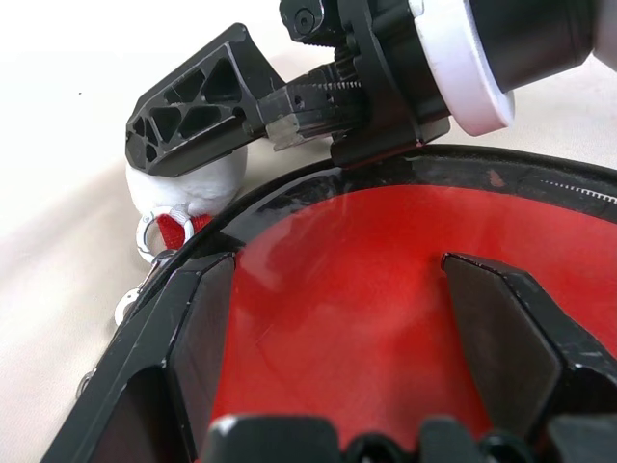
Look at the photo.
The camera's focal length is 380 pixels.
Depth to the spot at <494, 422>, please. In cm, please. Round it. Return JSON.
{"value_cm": 8}
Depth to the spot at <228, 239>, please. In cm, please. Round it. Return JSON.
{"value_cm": 13}
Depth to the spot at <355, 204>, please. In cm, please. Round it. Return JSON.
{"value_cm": 13}
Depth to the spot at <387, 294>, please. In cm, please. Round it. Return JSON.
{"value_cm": 11}
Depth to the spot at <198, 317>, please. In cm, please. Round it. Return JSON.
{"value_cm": 7}
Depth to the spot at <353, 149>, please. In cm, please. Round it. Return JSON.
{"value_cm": 12}
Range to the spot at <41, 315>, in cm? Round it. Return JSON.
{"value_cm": 13}
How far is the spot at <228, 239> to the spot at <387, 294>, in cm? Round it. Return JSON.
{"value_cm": 6}
